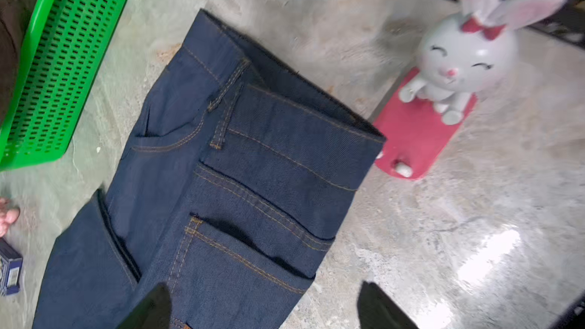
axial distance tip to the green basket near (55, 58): 25.5 cm
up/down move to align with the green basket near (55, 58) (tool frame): Up 4.5 cm
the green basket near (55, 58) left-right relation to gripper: Left
